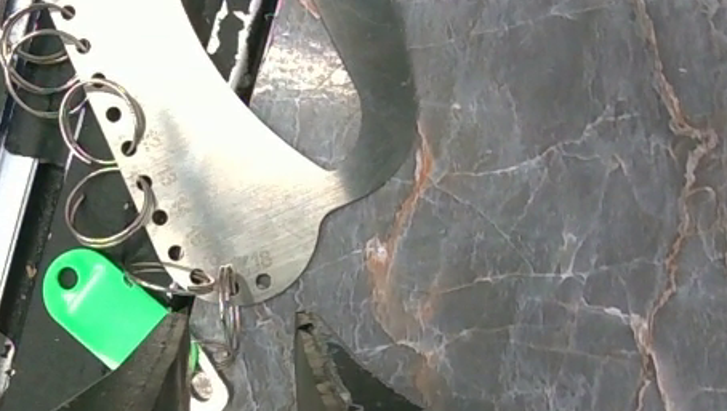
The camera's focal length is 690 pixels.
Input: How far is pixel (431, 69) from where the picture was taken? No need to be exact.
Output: about 18 centimeters
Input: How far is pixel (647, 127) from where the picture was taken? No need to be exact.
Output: about 18 centimeters
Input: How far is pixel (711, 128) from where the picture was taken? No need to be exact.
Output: about 18 centimeters
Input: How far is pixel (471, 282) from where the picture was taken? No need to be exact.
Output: about 18 centimeters
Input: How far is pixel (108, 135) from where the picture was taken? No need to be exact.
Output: about 18 centimeters
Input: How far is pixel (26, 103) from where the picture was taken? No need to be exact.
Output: about 18 centimeters
